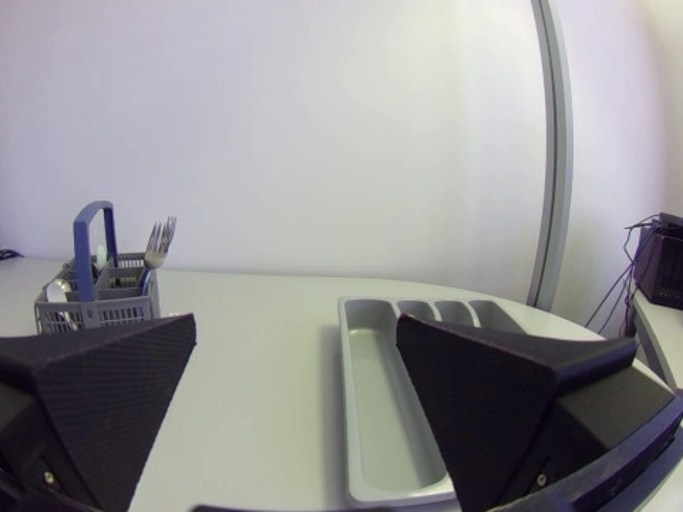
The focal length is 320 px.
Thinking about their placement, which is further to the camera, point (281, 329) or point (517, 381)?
point (281, 329)

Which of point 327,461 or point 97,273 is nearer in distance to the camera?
point 327,461

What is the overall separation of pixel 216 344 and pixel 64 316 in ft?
0.756

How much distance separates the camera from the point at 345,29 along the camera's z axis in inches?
26.47

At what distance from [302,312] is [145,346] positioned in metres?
0.535

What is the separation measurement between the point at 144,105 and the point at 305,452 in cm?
83.7

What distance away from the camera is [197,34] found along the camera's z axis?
2.044 ft

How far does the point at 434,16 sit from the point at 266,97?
1.722 feet

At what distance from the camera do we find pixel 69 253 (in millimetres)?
721

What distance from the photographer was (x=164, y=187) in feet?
2.361

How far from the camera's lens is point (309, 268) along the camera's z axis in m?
0.819

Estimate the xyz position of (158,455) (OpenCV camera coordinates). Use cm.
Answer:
(-16.3, 19.3, 22.6)

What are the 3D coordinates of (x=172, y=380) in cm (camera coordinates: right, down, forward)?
(-4.6, 3.6, 7.7)

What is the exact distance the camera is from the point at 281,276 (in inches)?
30.91

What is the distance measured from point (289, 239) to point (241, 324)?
32.2cm

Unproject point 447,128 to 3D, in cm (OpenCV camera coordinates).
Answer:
(28.5, -32.6, 77.0)

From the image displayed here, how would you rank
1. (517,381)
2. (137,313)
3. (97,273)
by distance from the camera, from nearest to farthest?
(517,381)
(137,313)
(97,273)

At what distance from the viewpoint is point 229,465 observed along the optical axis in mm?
238

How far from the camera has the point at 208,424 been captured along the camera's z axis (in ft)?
0.939

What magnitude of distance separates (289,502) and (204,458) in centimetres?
9.2

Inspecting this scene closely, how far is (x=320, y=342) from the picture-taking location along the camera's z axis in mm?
492

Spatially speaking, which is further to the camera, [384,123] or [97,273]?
[384,123]

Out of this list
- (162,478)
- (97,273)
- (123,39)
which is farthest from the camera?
(123,39)
